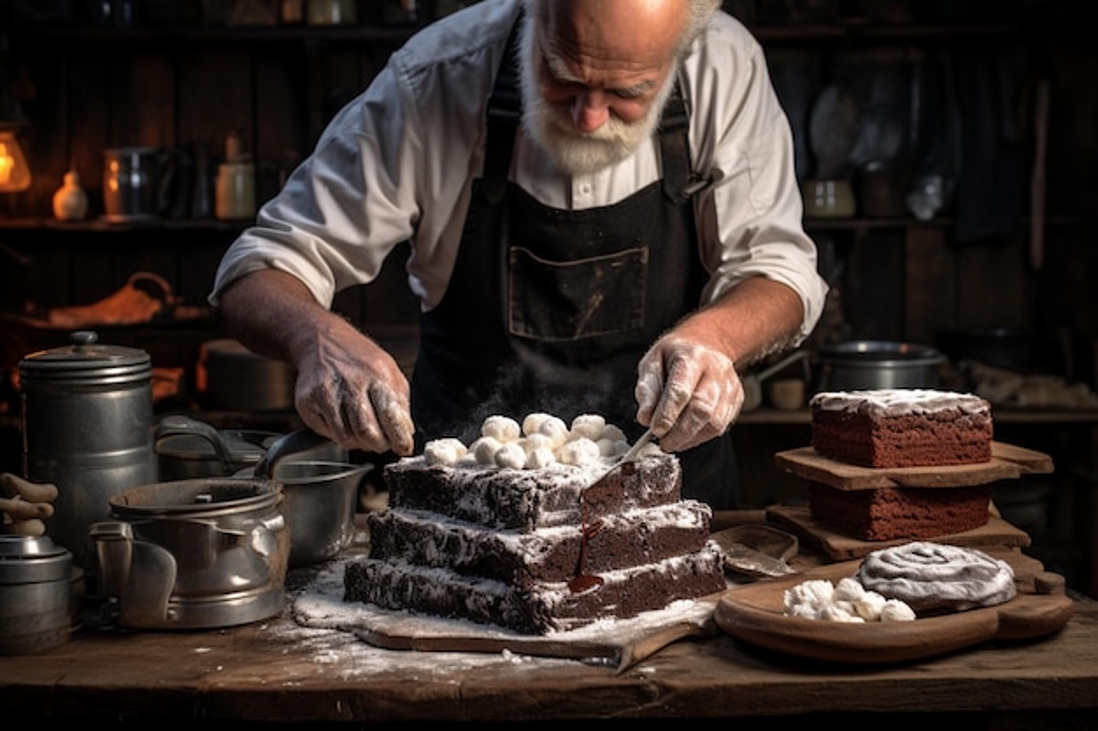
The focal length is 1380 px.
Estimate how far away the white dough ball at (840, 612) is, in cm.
238.2
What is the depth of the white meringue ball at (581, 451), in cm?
268.0
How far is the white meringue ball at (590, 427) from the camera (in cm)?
282.8
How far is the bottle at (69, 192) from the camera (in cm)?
695.3
